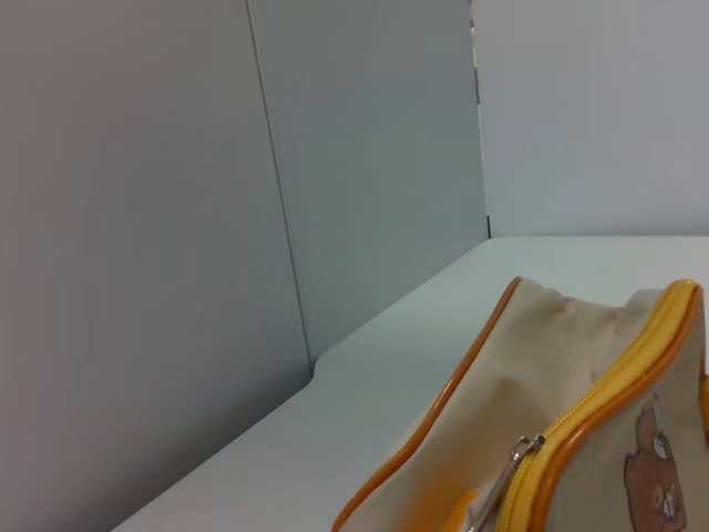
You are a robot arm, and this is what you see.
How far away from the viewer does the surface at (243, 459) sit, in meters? approximately 0.45 m
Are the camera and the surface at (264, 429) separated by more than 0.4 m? yes
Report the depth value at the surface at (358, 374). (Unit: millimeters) approximately 544 mm
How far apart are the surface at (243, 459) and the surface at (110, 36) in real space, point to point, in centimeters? approximately 28 cm
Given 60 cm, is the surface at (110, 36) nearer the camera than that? yes
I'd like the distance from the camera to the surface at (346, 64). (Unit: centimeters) approximately 61 cm
